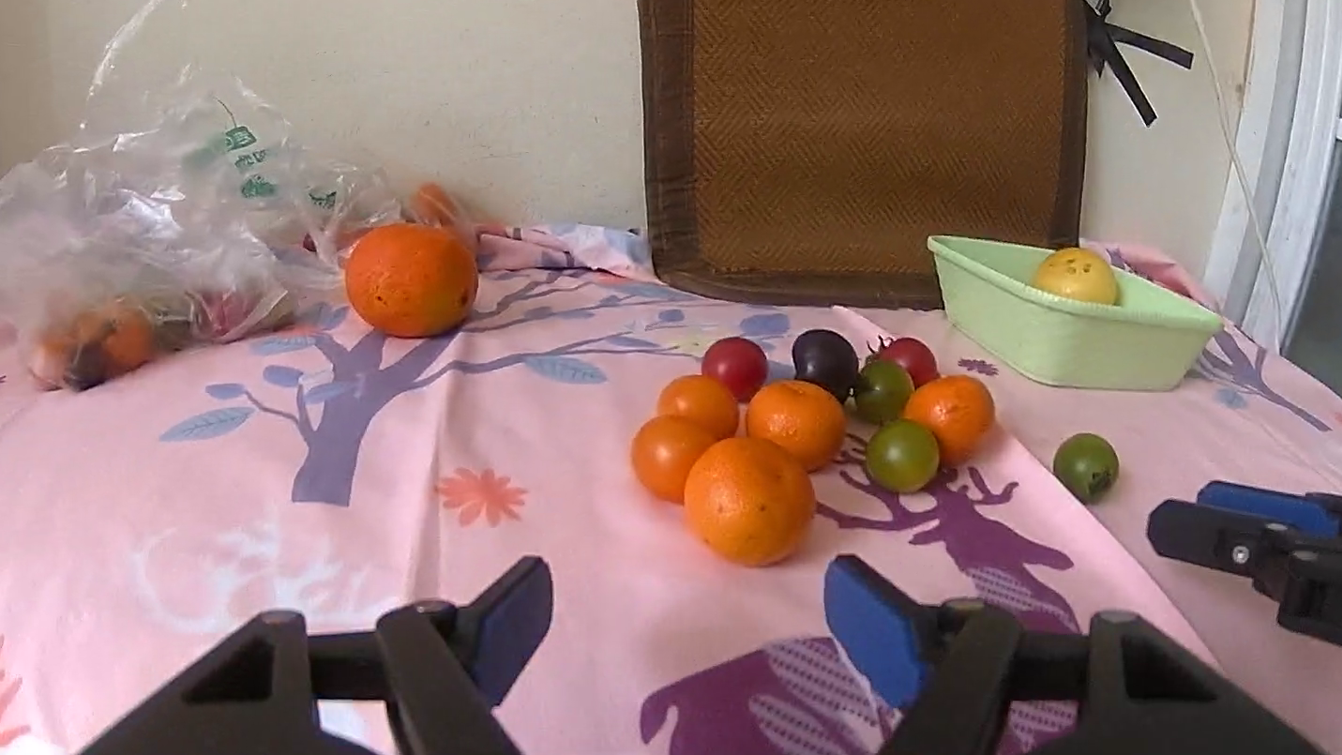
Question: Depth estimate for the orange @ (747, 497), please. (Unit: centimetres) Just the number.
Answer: 20.3

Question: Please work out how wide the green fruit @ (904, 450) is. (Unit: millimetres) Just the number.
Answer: 27

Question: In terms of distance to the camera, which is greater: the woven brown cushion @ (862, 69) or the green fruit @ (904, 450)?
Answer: woven brown cushion

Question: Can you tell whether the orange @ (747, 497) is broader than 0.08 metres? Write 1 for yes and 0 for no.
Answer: 0

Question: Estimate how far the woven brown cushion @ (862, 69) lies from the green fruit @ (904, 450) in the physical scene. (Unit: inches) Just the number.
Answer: 14.2

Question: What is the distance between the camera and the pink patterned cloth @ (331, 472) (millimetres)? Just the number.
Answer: 235

